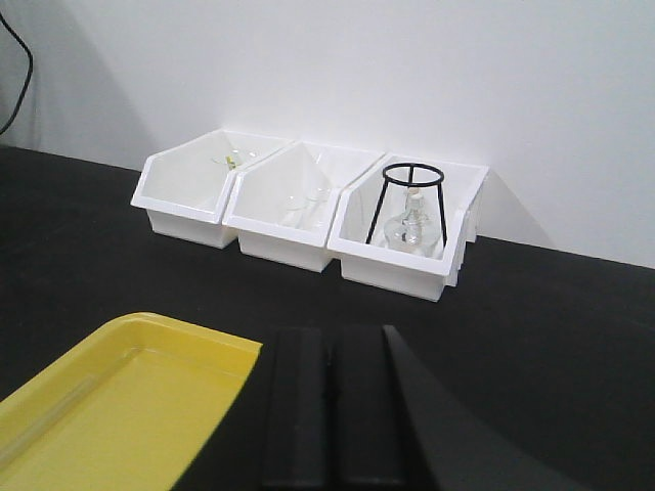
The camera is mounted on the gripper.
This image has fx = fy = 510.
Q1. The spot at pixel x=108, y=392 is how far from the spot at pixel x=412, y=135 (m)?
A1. 0.539 m

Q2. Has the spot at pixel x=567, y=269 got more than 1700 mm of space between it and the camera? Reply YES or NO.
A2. NO

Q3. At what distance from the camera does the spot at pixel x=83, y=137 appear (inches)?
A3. 42.3 in

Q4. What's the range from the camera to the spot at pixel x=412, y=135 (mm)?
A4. 778 mm

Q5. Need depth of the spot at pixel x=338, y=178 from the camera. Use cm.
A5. 84.7 cm

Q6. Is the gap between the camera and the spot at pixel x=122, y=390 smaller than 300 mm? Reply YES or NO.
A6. NO

